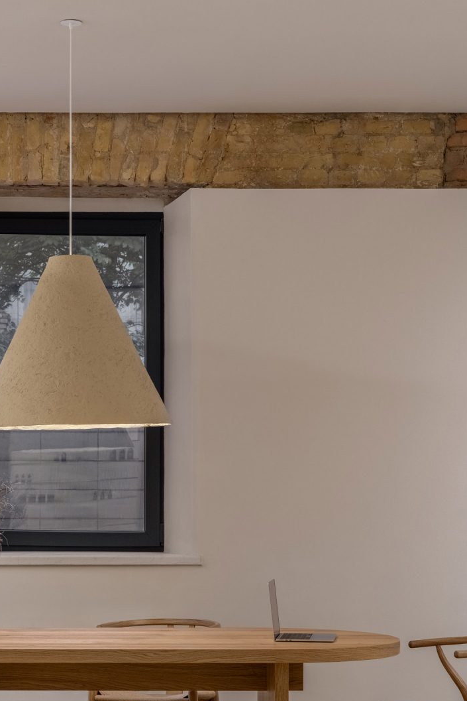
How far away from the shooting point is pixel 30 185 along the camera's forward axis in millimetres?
6227

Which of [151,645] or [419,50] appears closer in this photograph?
[151,645]

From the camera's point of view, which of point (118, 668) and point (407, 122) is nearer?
point (118, 668)

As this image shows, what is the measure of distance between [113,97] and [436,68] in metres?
1.39

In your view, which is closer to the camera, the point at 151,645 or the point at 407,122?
the point at 151,645

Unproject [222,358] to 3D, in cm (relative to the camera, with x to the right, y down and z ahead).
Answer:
(-5, 4, 605)

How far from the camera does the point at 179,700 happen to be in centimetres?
520

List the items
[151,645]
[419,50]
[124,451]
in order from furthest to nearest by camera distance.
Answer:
[124,451] > [419,50] > [151,645]

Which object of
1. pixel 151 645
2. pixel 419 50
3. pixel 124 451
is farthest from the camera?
pixel 124 451

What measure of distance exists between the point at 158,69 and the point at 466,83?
52.6 inches

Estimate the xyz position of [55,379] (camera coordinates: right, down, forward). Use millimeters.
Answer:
(-641, 101, 4699)

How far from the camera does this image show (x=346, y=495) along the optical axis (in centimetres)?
605

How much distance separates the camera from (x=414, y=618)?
600cm

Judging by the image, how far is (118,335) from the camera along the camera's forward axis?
4.84 metres

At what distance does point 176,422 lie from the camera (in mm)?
6355

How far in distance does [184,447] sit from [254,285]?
0.83 m

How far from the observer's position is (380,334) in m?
6.14

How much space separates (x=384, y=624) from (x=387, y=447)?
32.1 inches

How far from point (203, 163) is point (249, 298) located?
668 millimetres

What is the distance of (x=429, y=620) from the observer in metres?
6.01

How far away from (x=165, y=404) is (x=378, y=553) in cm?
124

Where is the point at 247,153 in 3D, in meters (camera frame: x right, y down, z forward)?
(0.06, -0.90, 6.22)

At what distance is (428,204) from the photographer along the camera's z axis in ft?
20.4
